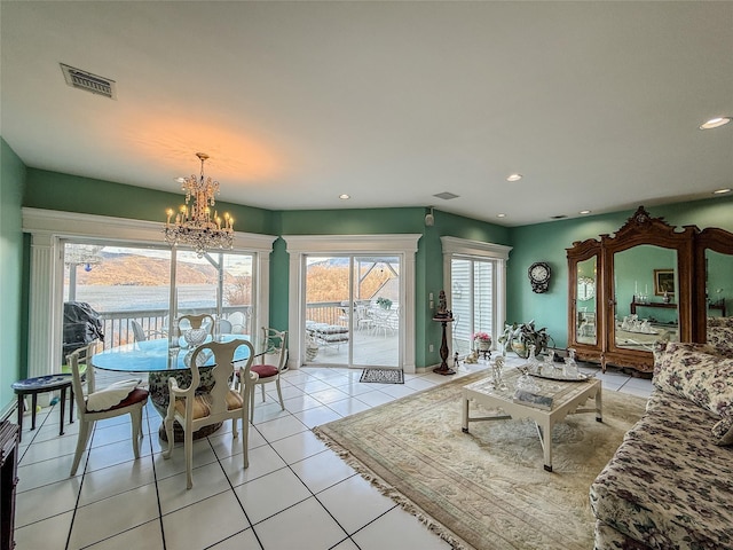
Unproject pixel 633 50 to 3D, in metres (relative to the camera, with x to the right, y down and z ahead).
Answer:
(1.36, -1.14, 1.53)

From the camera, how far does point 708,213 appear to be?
4246 millimetres

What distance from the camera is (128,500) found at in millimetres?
1961

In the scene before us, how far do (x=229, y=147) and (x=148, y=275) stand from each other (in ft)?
8.04

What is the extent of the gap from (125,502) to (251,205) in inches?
148

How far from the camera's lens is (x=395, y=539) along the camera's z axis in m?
1.69

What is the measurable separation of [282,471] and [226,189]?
10.8 feet

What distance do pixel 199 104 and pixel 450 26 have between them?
1638mm

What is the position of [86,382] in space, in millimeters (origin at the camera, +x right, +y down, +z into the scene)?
(-2404, 919, 2588)

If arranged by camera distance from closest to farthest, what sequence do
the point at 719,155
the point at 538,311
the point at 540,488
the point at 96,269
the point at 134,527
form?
the point at 134,527 < the point at 540,488 < the point at 719,155 < the point at 96,269 < the point at 538,311

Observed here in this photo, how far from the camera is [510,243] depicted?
252 inches

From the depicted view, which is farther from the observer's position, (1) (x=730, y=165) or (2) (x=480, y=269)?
(2) (x=480, y=269)

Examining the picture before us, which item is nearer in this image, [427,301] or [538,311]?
[427,301]

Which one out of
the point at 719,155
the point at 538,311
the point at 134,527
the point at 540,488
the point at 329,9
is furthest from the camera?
the point at 538,311

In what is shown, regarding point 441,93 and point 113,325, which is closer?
point 441,93

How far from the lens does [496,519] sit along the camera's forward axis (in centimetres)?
181

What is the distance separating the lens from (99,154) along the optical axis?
285cm

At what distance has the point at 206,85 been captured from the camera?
1825mm

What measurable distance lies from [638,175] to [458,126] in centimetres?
257

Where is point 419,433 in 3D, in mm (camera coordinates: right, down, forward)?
(498, 1484, 2820)

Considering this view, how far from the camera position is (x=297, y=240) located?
190 inches

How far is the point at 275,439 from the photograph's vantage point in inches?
107

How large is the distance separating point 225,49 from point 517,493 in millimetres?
3184
